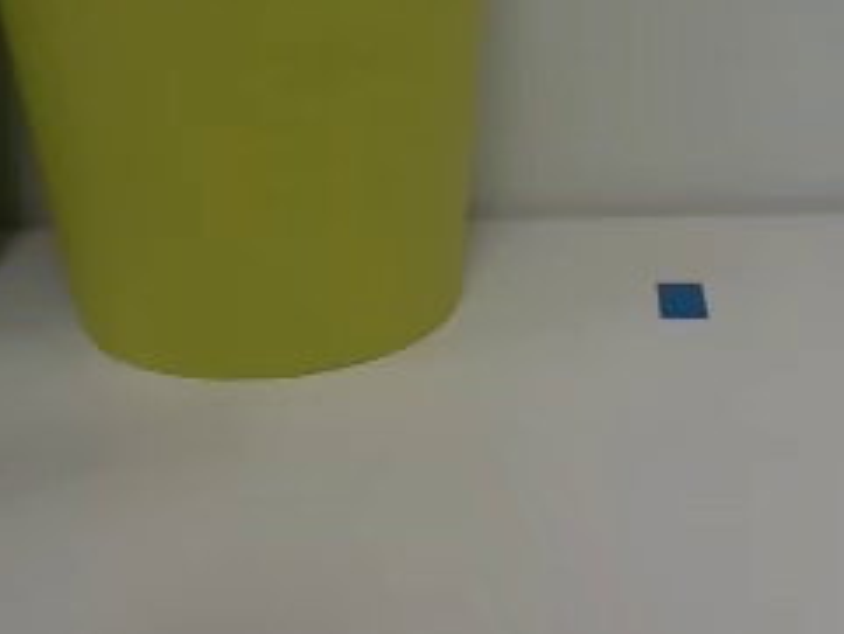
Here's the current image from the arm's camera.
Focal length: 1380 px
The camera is 223 millimetres above the tabletop.
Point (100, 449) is 0 millimetres above the tabletop.
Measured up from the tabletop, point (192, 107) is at 103 millimetres.
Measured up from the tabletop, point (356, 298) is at 27 millimetres.
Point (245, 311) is 28 millimetres above the tabletop.
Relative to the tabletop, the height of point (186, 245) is 53 millimetres.
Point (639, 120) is 44 millimetres above the tabletop.
